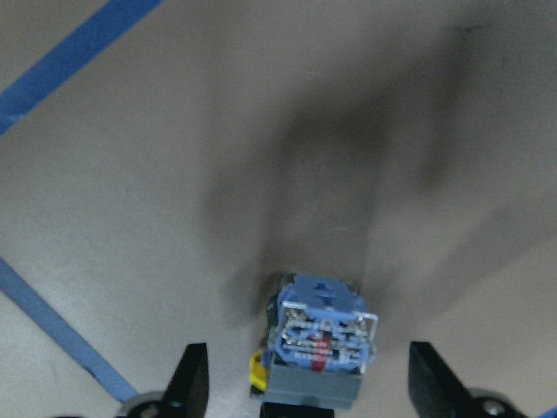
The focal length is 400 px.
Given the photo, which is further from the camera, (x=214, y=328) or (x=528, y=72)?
(x=214, y=328)

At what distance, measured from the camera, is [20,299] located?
0.516 feet

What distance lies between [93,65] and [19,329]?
0.109 meters

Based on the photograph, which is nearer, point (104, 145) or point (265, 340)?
point (104, 145)

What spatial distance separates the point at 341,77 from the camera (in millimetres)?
139

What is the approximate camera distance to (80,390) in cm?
17.0

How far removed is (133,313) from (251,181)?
72 millimetres

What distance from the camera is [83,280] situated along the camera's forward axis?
0.514ft

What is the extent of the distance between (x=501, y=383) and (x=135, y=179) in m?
0.178

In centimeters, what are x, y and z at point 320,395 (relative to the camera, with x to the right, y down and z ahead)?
(1.3, 6.5, 14.0)

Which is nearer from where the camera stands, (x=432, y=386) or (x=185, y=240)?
(x=432, y=386)

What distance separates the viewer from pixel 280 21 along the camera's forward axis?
133 millimetres

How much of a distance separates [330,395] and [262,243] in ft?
0.194

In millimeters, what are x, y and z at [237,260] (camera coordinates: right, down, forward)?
(-18, 20, 157)

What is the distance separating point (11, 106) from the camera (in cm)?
13.7

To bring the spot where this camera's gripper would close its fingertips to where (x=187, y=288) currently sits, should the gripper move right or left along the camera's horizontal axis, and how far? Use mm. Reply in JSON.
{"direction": "left", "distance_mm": 49}

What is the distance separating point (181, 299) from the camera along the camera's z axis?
161 mm

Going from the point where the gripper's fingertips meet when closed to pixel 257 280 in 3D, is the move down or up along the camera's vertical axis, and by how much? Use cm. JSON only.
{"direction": "up", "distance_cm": 3.0}

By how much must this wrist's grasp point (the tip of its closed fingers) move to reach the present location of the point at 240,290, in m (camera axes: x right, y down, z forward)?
(-0.028, -0.026, 0.000)

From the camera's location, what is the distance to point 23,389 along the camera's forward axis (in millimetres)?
169

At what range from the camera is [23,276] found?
15.5cm

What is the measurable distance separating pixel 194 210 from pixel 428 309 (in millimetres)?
103

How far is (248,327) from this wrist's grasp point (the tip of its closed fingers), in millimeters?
28

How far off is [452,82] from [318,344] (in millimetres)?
101

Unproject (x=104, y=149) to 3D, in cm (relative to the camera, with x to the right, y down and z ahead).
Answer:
(-6.3, -2.1, 14.3)
